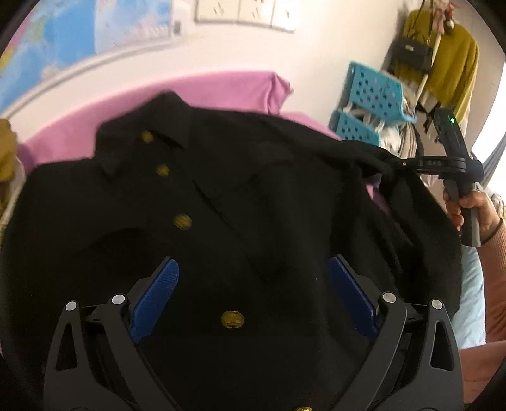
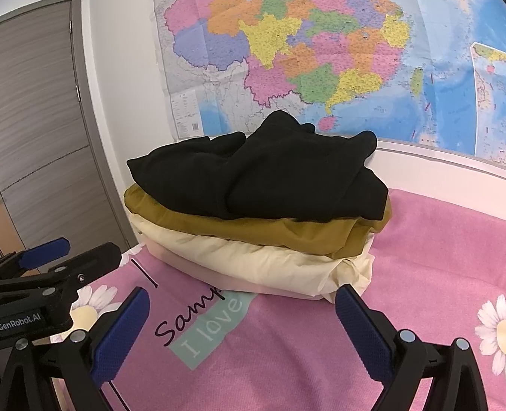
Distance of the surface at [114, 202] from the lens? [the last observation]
The surface at [114, 202] sits about 117.8 centimetres away.
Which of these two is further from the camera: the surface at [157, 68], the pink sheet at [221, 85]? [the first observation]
The pink sheet at [221, 85] sits farther back.
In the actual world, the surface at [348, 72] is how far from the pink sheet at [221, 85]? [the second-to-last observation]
I'd say 50.8 centimetres.
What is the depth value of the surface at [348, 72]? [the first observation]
Looks like 51.9 centimetres.
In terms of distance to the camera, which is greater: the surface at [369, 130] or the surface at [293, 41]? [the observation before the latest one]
It's the surface at [369, 130].
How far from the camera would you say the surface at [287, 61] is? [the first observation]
The surface at [287, 61] sits about 37.5 centimetres away.
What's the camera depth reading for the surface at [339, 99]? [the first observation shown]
The surface at [339, 99] sits about 61.0 centimetres away.
